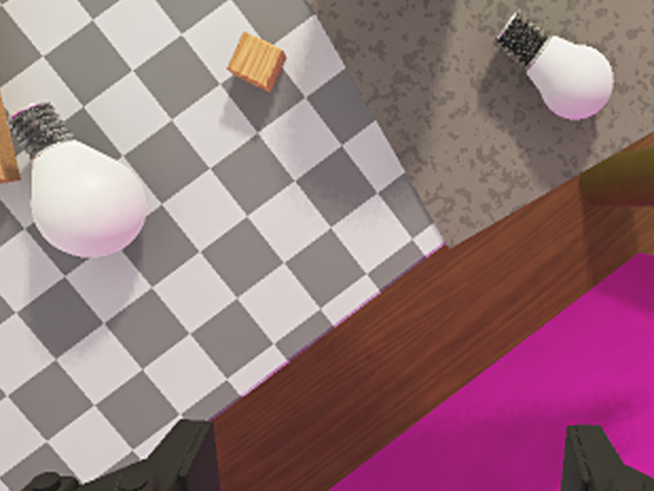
what is distance of the cube at (257, 62) to the camera
[cm] Roughly is fine.
Answer:
42 centimetres
does the camera sit more than 70 centimetres from the bulb at (559, 68)
Answer:
No
Which is closest to the camera between point (401, 320) and point (197, 70)?
Answer:
Point (197, 70)
Which of these two is further from the camera: point (223, 242), point (528, 350)?
Answer:
Point (528, 350)
